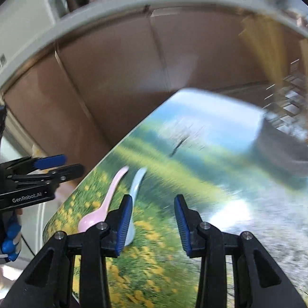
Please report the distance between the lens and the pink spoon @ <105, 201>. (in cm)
Approximately 22.6 cm.
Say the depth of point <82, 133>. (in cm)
Approximately 45.0 cm.
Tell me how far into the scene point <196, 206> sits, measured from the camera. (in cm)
Approximately 19.8 cm.
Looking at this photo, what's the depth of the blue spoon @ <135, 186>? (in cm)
Approximately 23.2 cm.
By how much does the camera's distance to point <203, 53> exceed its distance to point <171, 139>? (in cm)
Approximately 5.4 cm.
